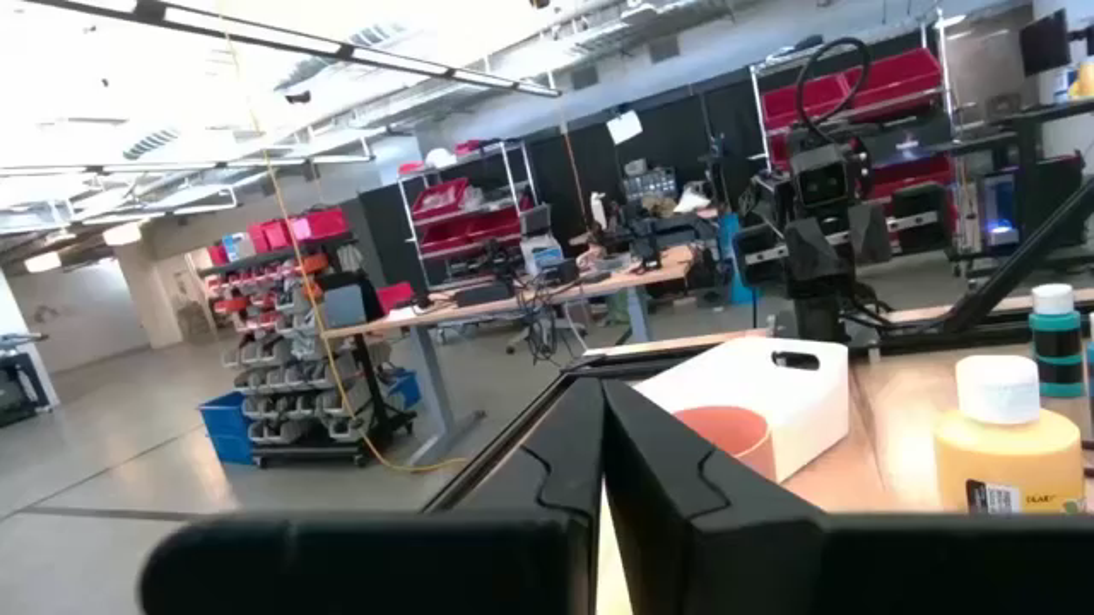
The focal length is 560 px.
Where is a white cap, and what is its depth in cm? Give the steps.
Position in the image: (997, 378)
Endpoints: (998, 356), (998, 422)
Apparent size = 422 - 356 = 66 px
Actual size ≈ 2.8 cm
Distance from the camera = focal length * actual size / apparent size = 560 * 2.8 / 66 = 23.8 cm
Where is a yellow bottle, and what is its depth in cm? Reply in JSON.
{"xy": [1009, 445], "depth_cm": 22.2}
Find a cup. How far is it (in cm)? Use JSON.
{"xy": [730, 426], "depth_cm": 33.7}
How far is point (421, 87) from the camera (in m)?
5.203
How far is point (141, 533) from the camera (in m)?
2.733
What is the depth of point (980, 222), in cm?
338.5
